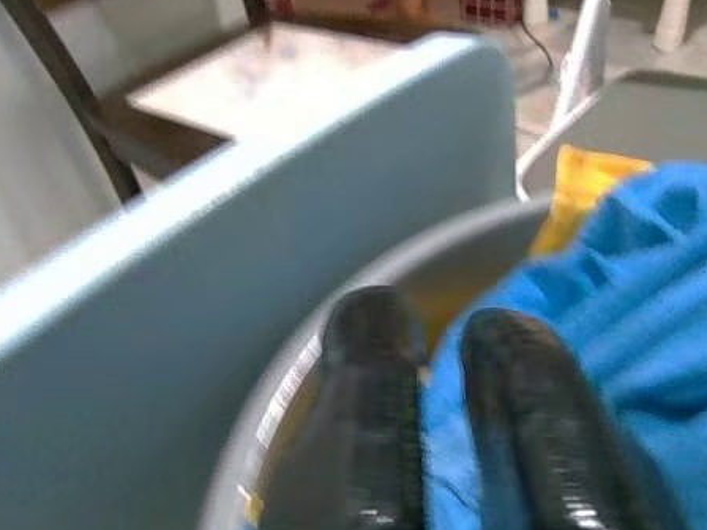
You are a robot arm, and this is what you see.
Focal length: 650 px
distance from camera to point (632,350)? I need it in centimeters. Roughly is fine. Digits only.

15

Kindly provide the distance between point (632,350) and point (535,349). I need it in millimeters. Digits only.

87

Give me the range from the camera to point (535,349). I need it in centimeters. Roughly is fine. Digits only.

8

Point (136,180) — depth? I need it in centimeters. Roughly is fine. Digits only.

103

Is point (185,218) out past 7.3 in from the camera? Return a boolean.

True

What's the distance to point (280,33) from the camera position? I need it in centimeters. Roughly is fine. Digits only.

100

